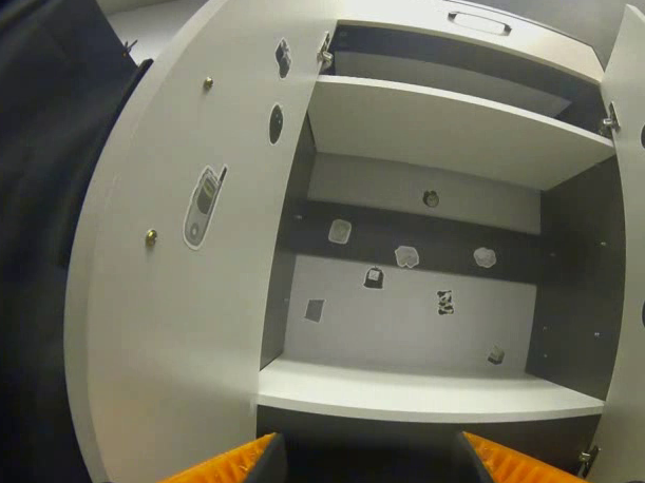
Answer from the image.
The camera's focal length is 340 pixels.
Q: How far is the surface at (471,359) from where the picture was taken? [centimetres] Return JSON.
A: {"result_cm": 57.4}
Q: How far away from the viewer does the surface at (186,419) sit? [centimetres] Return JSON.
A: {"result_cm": 17.7}
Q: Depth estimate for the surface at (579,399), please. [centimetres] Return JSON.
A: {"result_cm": 33.4}
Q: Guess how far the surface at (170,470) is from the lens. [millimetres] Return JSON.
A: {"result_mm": 145}
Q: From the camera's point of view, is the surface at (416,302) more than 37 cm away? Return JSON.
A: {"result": true}
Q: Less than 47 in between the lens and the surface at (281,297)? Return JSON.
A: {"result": true}
